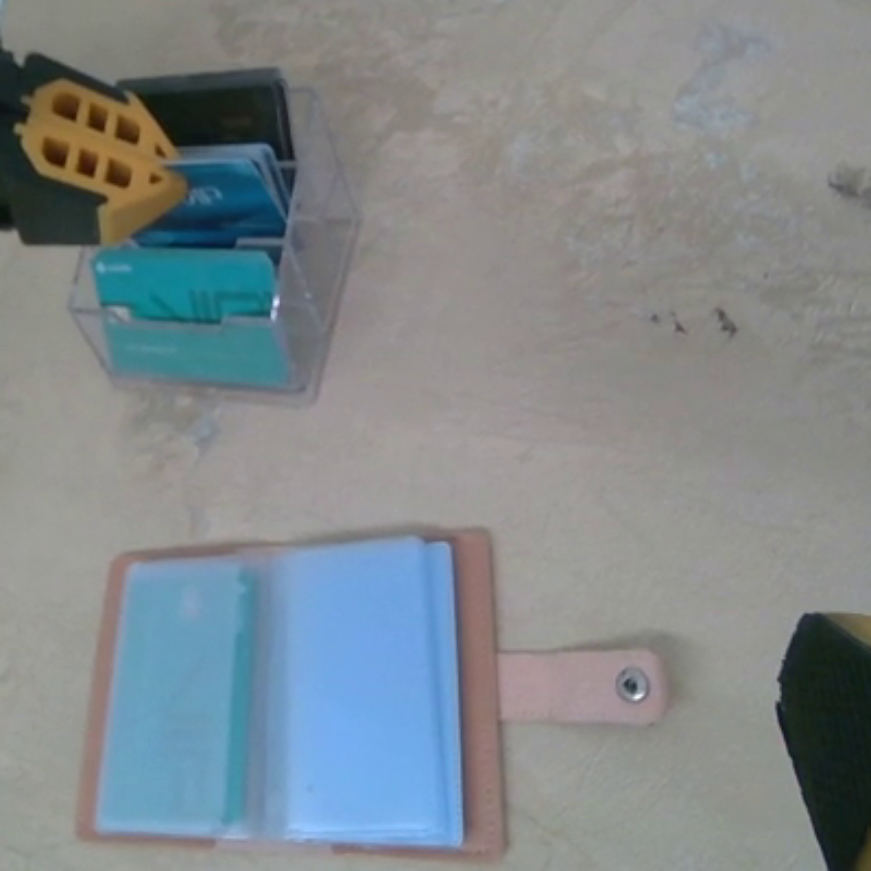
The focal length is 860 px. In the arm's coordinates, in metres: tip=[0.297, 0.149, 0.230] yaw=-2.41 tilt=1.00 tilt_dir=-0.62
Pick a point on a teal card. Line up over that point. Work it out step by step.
Teal card: at (173, 699)
Going straight down, the gripper lands at: (583, 751)
Offset right in the image ≈ -0.147 m
Offset up in the image ≈ 0.020 m
Image right, in the arm's axes = (cos(yaw), sin(yaw)) = (cos(-2.41), sin(-2.41)) = (-0.744, -0.668)
Image up, in the arm's axes = (-sin(yaw), cos(yaw)) = (0.668, -0.744)
Move = offset right · image right + offset up · image up = -0.147 · (-0.744, -0.668) + 0.020 · (0.668, -0.744) = (0.123, 0.083) m
Target = tip + move = (0.297, 0.149) + (0.123, 0.083) = (0.420, 0.232) m
Distance to move = √(0.123² + 0.083²) = 0.148 m
Lined up before moving (within 0.02 m)? 0.148 ≥ 0.02, so no
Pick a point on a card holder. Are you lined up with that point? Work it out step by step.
Card holder: at (295, 699)
Going straight down, the gripper lands at: (583, 751)
Offset right in the image ≈ -0.097 m
Offset up in the image ≈ 0.018 m
Image right, in the arm's axes = (cos(yaw), sin(yaw)) = (cos(-2.41), sin(-2.41)) = (-0.744, -0.668)
Image up, in the arm's axes = (-sin(yaw), cos(yaw)) = (0.668, -0.744)
Move = offset right · image right + offset up · image up = -0.097 · (-0.744, -0.668) + 0.018 · (0.668, -0.744) = (0.084, 0.051) m
Target = tip + move = (0.297, 0.149) + (0.084, 0.051) = (0.381, 0.200) m
Distance to move = √(0.084² + 0.051²) = 0.098 m
Lined up (within 0.02 m)? 0.098 ≥ 0.02, so no
